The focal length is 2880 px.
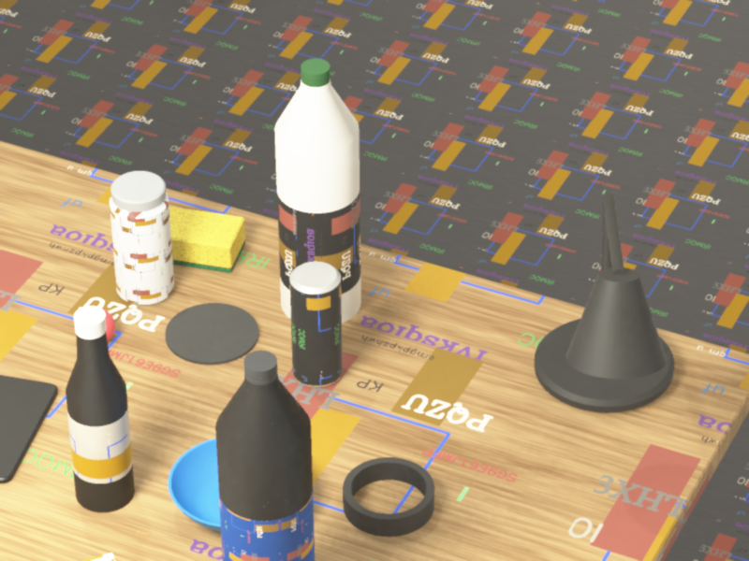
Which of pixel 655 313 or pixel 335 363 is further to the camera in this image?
pixel 655 313

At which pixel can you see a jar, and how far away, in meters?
[141,237], 3.091 meters

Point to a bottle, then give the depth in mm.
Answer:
[265, 469], 2618 mm

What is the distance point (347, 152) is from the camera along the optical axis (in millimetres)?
2997

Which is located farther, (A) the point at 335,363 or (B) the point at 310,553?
(A) the point at 335,363

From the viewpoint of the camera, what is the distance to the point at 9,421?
9.819ft

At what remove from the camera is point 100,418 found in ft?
9.241

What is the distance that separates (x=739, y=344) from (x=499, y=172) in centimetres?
57.0

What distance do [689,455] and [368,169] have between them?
187.0 cm

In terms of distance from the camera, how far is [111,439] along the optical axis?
2.838m

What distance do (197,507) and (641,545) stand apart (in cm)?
44.6

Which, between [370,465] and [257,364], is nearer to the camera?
[257,364]

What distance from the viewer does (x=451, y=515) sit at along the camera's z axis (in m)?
2.887

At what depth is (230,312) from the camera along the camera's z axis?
10.296 feet

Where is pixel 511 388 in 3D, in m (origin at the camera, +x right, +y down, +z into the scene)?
(0.145, 0.114, 3.041)

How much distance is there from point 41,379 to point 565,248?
1.672 metres

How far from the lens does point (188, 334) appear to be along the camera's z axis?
3110 millimetres

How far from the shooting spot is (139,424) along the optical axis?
299.9 centimetres

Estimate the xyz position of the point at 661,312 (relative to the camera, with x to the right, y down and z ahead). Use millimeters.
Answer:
(444, 50, 4458)
